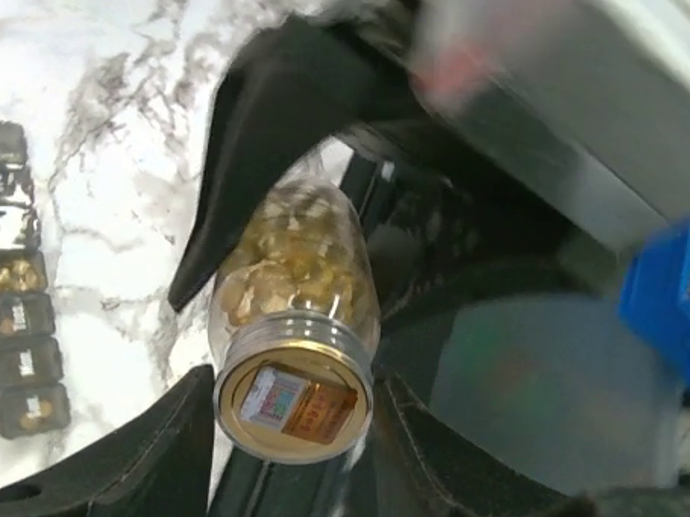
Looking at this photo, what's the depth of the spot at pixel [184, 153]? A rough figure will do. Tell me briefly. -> Estimated at 47 centimetres.
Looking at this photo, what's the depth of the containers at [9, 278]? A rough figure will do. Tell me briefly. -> Estimated at 35 centimetres.
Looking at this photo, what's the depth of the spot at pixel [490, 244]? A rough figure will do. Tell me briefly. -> Estimated at 17 centimetres.
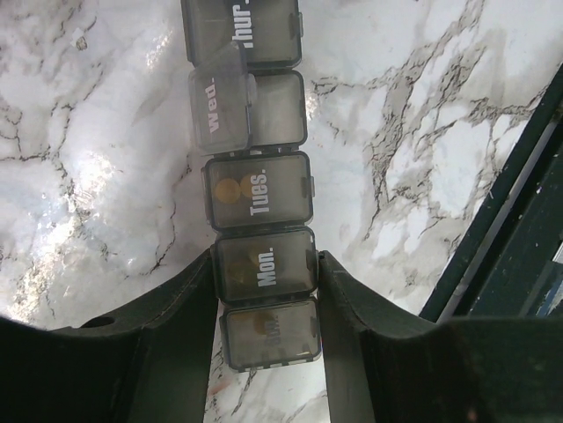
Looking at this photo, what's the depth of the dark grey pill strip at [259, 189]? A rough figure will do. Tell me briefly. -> Estimated at 12 centimetres.
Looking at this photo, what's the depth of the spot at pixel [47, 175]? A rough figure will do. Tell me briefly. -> Estimated at 13 centimetres.
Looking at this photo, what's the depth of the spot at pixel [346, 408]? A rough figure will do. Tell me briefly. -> Estimated at 8 centimetres.
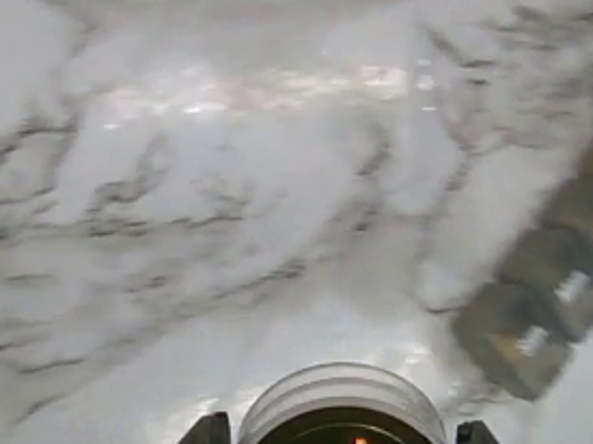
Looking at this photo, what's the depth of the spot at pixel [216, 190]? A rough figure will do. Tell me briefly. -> Estimated at 27 centimetres.
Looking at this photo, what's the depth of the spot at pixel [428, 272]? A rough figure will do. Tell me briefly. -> Estimated at 30 centimetres.
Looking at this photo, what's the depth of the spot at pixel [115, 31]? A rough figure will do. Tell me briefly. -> Estimated at 26 centimetres.
